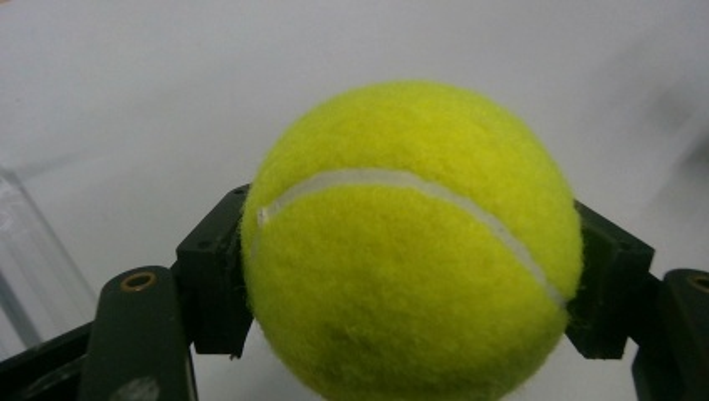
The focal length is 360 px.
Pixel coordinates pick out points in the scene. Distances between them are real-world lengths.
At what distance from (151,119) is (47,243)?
0.267 feet

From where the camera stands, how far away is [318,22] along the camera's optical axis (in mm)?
259

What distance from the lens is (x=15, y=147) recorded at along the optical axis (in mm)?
187

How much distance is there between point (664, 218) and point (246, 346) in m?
0.290

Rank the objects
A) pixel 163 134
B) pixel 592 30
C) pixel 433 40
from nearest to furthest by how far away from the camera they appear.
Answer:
pixel 163 134 → pixel 433 40 → pixel 592 30

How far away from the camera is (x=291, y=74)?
0.780ft

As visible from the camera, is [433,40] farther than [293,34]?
Yes

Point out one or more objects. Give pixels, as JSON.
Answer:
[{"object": "tennis ball", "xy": [410, 241]}]

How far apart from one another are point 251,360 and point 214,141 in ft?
0.397

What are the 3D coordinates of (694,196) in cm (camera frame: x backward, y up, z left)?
(-27.0, 0.3, -25.5)

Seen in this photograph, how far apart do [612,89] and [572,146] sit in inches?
3.18

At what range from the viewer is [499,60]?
0.282 m

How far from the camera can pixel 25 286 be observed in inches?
6.52

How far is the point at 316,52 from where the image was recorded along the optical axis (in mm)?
249

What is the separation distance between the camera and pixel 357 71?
250 mm

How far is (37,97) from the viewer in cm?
19.9

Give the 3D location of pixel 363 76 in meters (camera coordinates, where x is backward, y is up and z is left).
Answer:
(-0.249, 0.086, -0.006)

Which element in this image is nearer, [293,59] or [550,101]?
[293,59]
